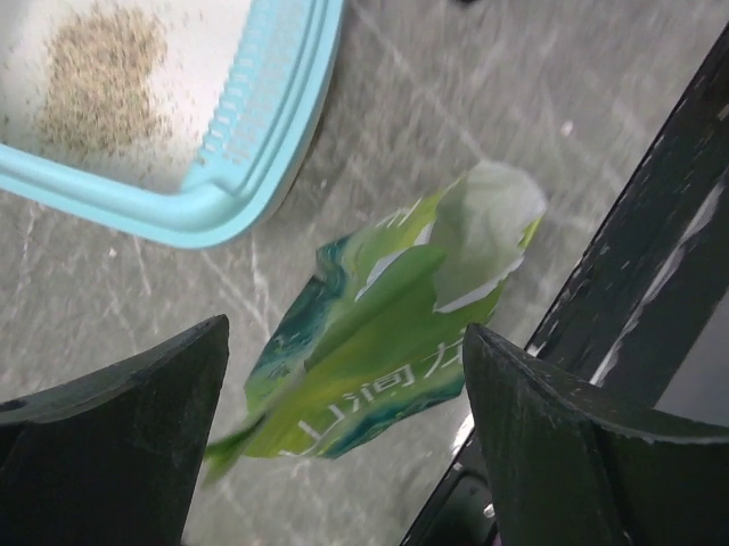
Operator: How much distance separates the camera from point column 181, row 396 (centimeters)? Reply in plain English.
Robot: The camera sees point column 181, row 396 at a depth of 11.2 cm.
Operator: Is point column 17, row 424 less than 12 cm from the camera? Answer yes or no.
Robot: yes
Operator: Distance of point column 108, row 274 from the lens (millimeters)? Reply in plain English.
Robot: Point column 108, row 274 has a depth from the camera of 506 mm.
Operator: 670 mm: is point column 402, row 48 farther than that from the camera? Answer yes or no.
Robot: no
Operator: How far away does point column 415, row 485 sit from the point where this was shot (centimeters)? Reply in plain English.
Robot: Along the camera's viewing axis, point column 415, row 485 is 43.0 cm out.
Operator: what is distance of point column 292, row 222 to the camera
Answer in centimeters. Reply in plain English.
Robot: The z-distance from the camera to point column 292, row 222 is 46.9 cm.
